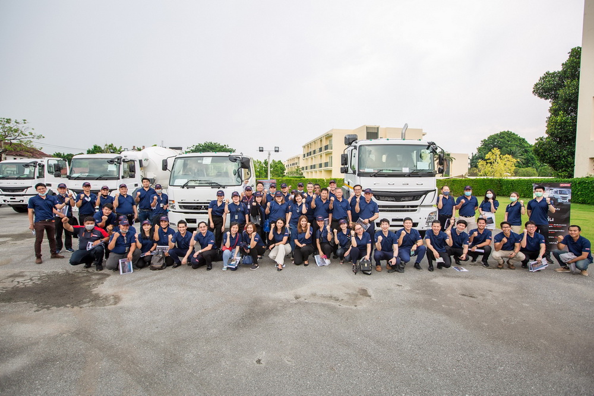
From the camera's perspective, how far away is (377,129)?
43.3m

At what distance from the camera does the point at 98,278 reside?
5688 millimetres

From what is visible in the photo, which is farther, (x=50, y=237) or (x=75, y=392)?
(x=50, y=237)

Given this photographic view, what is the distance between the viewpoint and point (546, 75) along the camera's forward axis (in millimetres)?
24594

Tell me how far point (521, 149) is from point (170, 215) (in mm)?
86950

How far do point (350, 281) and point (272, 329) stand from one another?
2198 mm

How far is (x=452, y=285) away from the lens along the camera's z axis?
528 cm

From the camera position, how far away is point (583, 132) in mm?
19312

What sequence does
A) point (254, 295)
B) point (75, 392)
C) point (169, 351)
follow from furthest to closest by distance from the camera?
point (254, 295)
point (169, 351)
point (75, 392)

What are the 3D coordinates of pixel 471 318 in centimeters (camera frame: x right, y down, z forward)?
(233, 161, 405)

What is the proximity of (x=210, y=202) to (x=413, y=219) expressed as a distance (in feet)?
16.8

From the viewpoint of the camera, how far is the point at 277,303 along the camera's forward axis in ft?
15.0

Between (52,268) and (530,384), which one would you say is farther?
(52,268)

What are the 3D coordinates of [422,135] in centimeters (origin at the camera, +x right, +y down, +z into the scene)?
(1844, -928, 4472)

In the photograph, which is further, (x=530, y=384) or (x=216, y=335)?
(x=216, y=335)

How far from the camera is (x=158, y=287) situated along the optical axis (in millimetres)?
5258

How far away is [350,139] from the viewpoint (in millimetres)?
9383

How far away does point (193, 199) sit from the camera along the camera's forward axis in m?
7.88

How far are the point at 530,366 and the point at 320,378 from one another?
213 cm

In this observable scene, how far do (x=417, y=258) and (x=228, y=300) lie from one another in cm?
391

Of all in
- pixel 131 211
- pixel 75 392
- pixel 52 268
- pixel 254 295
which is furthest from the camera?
pixel 131 211

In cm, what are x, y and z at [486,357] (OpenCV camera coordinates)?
(199, 168, 319)

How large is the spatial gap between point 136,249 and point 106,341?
10.4 feet
